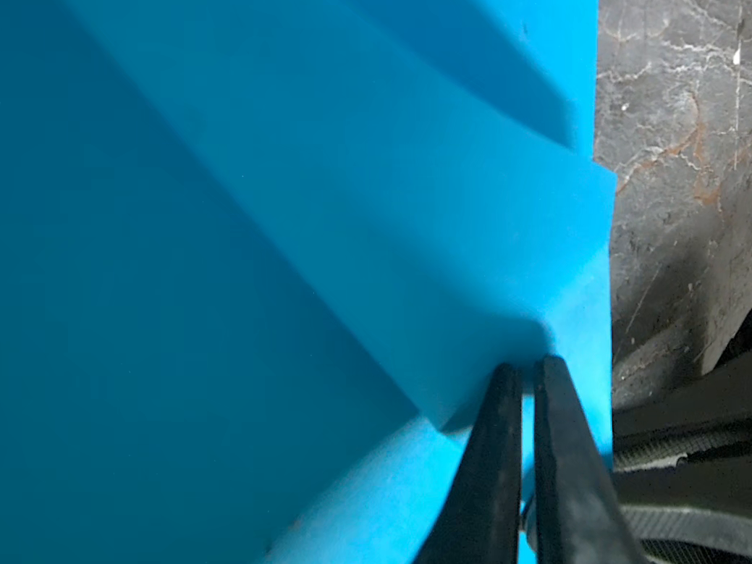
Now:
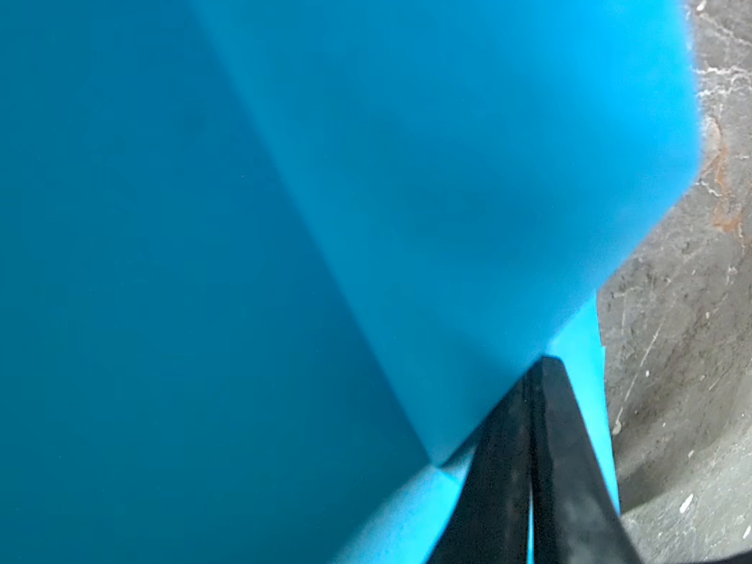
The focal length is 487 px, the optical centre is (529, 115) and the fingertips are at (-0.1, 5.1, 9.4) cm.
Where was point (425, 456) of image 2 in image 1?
[417, 404]
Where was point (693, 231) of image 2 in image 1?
[674, 202]
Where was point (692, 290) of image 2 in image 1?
[674, 261]
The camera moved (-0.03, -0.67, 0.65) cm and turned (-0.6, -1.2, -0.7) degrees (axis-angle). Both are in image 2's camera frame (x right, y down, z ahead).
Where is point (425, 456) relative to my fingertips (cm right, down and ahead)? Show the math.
In image 1: (417, 404)
Lens distortion: small
Corrected for the turn = (417, 404) rotated by (0.6, 1.2, 0.7) degrees = (425, 395)
Shift in y = 395 - 456 = -61 px
Pixels from centre = 395 - 115 = 280 px
Depth = (focal length × move down - pixels from centre × move ahead) / shift = (487 × (-0.67) - 280 × 0.65) / (-61) = (-326.29 - 182) / (-61) = -508.29 / (-61) = 8.3 cm
Right of the camera ≈ -1.8 cm
Down from the camera ≈ 5.5 cm
Offset = (right, down, depth) - fingertips = (-1.8, 5.5, 8.3) - (-0.1, 5.1, 9.4) = (-1.7, 0.4, -1.1) cm
Between the fingers? yes
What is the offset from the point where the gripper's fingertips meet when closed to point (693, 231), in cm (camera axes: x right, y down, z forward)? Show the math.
In image 1: (674, 202)
Lens distortion: small
Corrected for the turn = (674, 202) rotated by (0.6, 1.2, 0.7) degrees = (684, 199)
Shift in y = 199 - 231 = -32 px
Pixels from centre = 199 - 115 = 84 px
Depth = (focal length × move down - pixels from centre × move ahead) / shift = (487 × (-0.67) - 84 × 0.65) / (-32) = (-326.29 - 54.6) / (-32) = -380.89 / (-32) = 11.9 cm
Right of the camera ≈ 4.0 cm
Down from the camera ≈ 2.6 cm
Offset = (right, down, depth) - fingertips = (4.0, 2.6, 11.9) - (-0.1, 5.1, 9.4) = (4.1, -2.5, 2.5) cm
Between the fingers? no
